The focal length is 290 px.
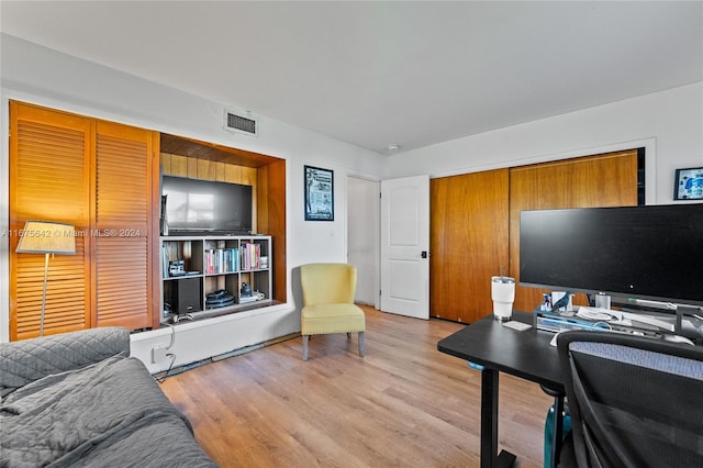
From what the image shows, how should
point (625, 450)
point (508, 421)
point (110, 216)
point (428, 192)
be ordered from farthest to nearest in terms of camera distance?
point (428, 192)
point (110, 216)
point (508, 421)
point (625, 450)

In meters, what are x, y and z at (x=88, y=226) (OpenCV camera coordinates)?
(-1.94, -0.05, 2.13)

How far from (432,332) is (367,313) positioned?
115 cm

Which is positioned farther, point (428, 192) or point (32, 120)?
point (428, 192)

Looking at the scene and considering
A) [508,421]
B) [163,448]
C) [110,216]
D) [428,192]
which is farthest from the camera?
[428,192]

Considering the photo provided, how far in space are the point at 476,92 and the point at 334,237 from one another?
2259 millimetres

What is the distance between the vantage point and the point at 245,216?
343cm

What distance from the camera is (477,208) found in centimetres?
373

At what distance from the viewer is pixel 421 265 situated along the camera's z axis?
13.4 feet

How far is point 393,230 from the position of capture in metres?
4.38

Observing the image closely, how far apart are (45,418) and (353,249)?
4229 millimetres

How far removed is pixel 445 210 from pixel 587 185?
155 cm

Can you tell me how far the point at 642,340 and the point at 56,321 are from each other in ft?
10.0

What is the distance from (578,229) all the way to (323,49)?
74.1 inches

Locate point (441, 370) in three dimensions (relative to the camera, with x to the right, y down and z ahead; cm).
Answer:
(78, 119, 251)

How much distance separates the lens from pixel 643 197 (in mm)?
2689

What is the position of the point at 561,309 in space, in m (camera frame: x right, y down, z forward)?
(1.09, 0.39, 1.49)

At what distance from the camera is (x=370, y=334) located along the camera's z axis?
3461 millimetres

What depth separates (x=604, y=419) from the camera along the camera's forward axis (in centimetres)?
77

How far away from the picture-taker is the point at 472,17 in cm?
168

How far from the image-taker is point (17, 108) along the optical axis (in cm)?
189

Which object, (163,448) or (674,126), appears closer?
(163,448)

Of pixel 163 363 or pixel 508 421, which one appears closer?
pixel 508 421
